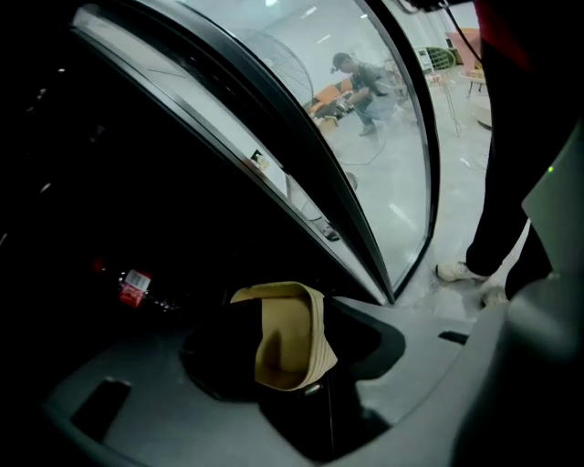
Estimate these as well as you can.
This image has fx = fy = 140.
Which is farther from the spot the photo was taken from, the spot at pixel 337,225 or the spot at pixel 405,163?
The spot at pixel 405,163.
How far does the camera sit from the spot at pixel 407,282?
About 522 millimeters.
What's the spatial distance between the spot at pixel 329,153 and the spot at pixel 407,282?
About 727 millimeters.
Who's closer to the camera, the spot at pixel 405,168 or the spot at pixel 357,234?
The spot at pixel 357,234.
what is distance of the spot at pixel 410,160 to the camera
About 817 millimeters.
Work out how far the spot at pixel 329,153 is from the camera's viewpoint.
About 100 millimeters.
